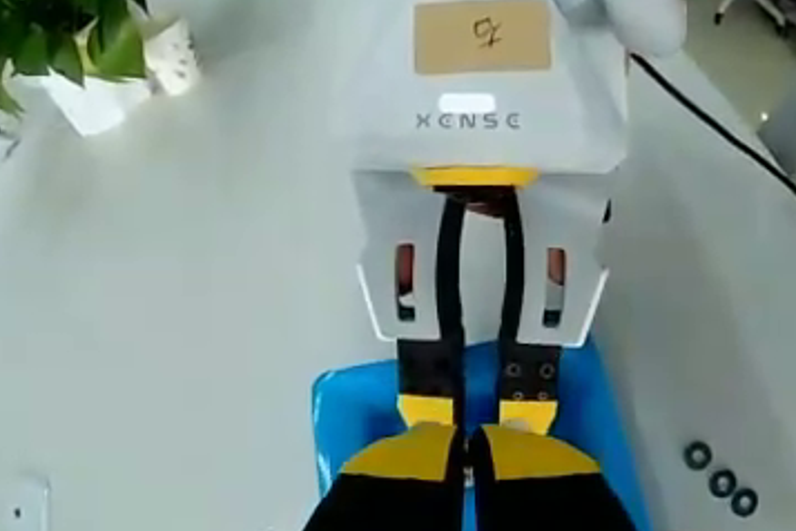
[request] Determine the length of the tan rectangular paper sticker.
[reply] 1.0 inches.
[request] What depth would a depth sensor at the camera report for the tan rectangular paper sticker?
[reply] 3.2 inches.
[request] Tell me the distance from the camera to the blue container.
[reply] 7.9 inches.
